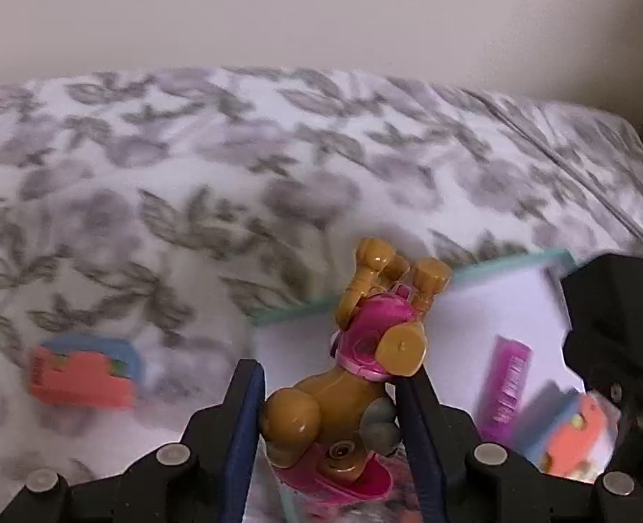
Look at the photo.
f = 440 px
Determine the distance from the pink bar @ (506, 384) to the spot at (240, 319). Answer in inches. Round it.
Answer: 7
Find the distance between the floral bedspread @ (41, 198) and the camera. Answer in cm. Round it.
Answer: 30
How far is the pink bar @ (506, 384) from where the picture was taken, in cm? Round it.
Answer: 25
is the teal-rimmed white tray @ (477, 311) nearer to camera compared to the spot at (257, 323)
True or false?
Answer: False
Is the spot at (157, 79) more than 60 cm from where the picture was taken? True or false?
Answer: False
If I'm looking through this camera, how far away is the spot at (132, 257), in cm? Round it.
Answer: 28
